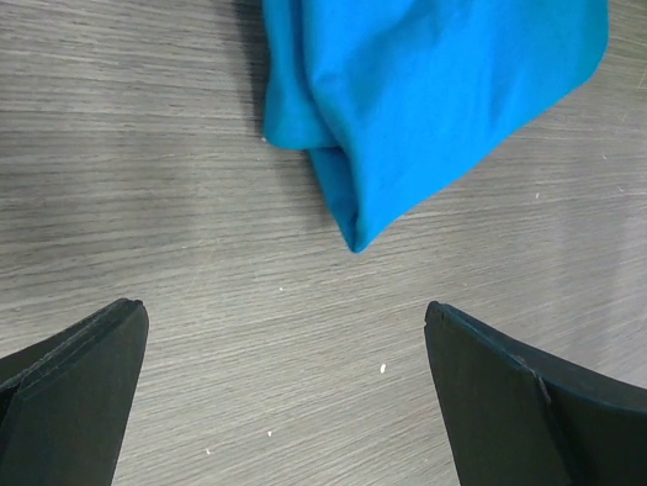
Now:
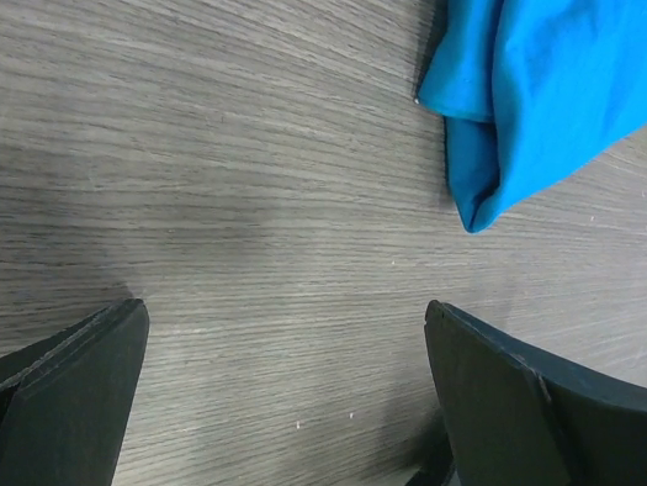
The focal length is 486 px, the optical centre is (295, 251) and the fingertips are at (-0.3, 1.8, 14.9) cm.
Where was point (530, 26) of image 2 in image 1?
[350, 49]
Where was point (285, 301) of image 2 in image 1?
[163, 345]
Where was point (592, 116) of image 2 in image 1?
[466, 113]
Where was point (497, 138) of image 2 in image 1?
[348, 160]
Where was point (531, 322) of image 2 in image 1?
[480, 310]
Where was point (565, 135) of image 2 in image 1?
[427, 141]
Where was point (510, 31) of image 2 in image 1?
[314, 64]
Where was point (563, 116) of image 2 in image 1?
[417, 125]
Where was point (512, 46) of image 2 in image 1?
[318, 78]
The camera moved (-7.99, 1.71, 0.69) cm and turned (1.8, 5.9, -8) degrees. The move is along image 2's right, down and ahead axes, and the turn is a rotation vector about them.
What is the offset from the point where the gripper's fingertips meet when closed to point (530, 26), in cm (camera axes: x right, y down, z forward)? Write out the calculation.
Match in image 1: (350, 49)
Lens distortion: small
Without the rotation = (350, 49) rotated by (-1.8, -5.9, 8) degrees = (325, 74)
Shift in x = 325 - 530 = -205 px
Pixels from centre = 325 - 295 = 30 px
Depth = (focal length * move right - pixels from centre * move ahead) / shift = (486 * (-7.99) - 30 * 0.69) / (-205) = (-3883.14 - 20.7) / (-205) = -3903.84 / (-205) = 19.0 cm
Right of the camera ~ 9.3 cm
Down from the camera ~ -8.9 cm
Offset = (right, down, depth) - fingertips = (9.3, -8.9, 19.0) - (-0.3, 1.8, 14.9) = (9.6, -10.7, 4.1) cm
Would the fingertips close on that exact spot? no
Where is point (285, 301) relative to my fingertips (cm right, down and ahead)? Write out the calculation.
Match in image 1: (163, 345)
Lens distortion: small
Without the rotation = (163, 345) rotated by (-1.8, -5.9, 8) degrees = (93, 341)
Shift in x = 93 - 285 = -192 px
Pixels from centre = 93 - 295 = -202 px
Depth = (focal length * move right - pixels from centre * move ahead) / shift = (486 * (-7.99) - (-202) * 0.69) / (-192) = (-3883.14 - (-139.38)) / (-192) = -3743.76 / (-192) = 19.5 cm
Right of the camera = (x - centre x) * depth / focal length = (285 - 295) * 19.5 / 486 = -0.4 cm
Down from the camera = (y - centre y) * depth / focal length = (301 - 251) * 19.5 / 486 = 2.0 cm
Offset = (right, down, depth) - fingertips = (-0.4, 2.0, 19.5) - (-0.3, 1.8, 14.9) = (-0.1, 0.2, 4.6) cm
Would the fingertips close on that exact spot? no
